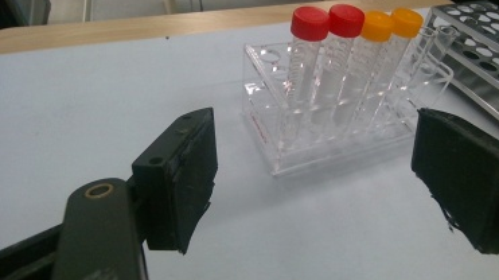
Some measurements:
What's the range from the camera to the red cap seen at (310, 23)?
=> Looks like 153 millimeters.
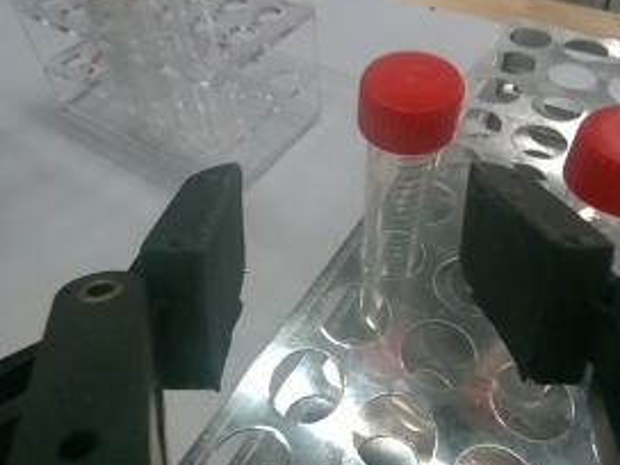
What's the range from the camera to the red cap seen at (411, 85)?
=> Looks like 98 millimeters.
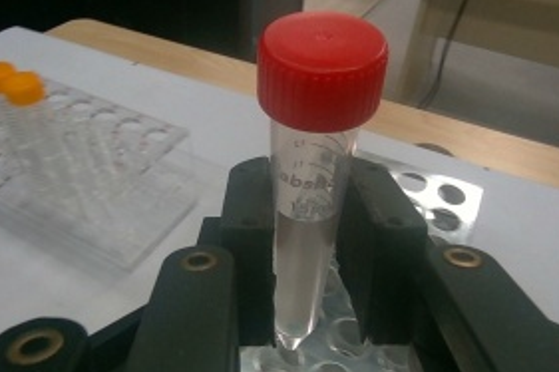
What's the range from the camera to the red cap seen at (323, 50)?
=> Looks like 57 millimeters.
